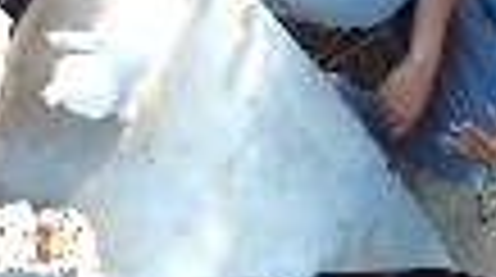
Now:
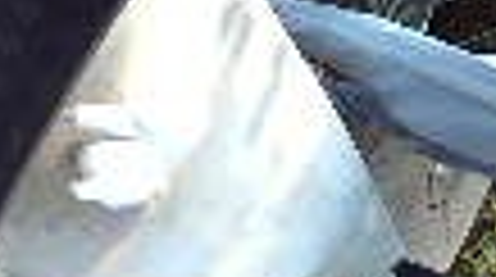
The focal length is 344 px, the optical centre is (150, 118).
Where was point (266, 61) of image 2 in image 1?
[234, 18]
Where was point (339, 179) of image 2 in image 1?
[343, 152]
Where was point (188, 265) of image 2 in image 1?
[172, 212]
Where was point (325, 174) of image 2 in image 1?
[324, 142]
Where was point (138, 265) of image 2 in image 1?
[118, 201]
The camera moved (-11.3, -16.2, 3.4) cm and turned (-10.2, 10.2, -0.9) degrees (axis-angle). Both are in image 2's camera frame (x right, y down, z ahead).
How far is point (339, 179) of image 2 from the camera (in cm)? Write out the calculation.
In image 1: (343, 152)
Lens distortion: too large to triangulate
Depth by eye: about 59.4 cm
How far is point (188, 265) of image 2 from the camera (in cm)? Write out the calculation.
In image 1: (172, 212)
Lens distortion: too large to triangulate
Depth by eye: about 46.6 cm
